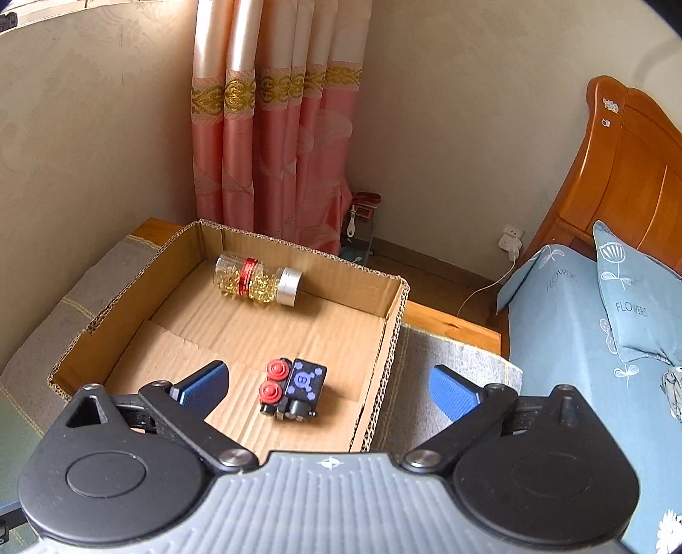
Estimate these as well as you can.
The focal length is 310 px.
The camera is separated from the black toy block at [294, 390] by 247 millimetres.
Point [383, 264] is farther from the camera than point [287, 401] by 1034 millimetres.
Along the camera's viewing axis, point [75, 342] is 204 millimetres out.
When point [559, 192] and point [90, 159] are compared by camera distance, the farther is point [559, 192].
